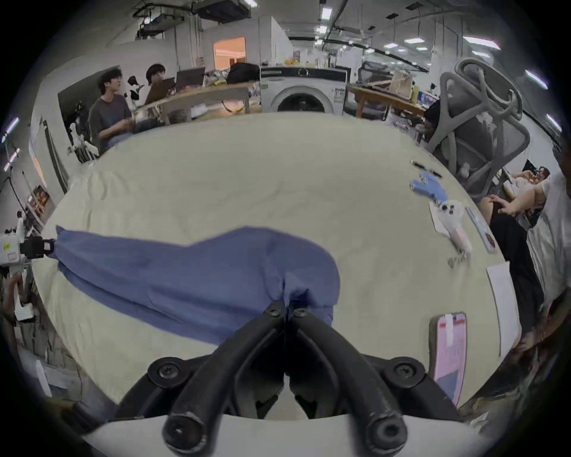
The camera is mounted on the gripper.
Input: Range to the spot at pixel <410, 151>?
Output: Estimated at 488 millimeters.
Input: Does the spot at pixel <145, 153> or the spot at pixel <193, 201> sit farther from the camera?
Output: Probably the spot at pixel <145, 153>.
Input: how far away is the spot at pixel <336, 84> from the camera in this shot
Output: The spot at pixel <336, 84> sits about 822 millimeters away.
